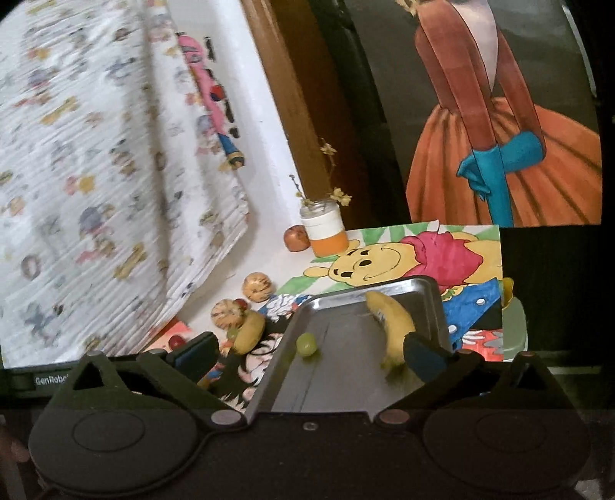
Query: For this image, is pixel (310, 82) less than 290 mm away from the camera?
Result: No
Query: Tell me if pixel (498, 90) is nearer to the camera than 1000 mm.
Result: Yes
Query: At what distance from the camera does pixel (339, 228) appear (mm)? Roughly is fine.
Result: 582 mm.
Query: From the camera, how far is pixel (497, 64) (mm)? Roughly is fine.
Result: Its depth is about 448 mm.
Query: Estimate depth: pixel (374, 255). I need it in mm. Roughly is fine.
Result: Pixel (374, 255) sits about 536 mm away.
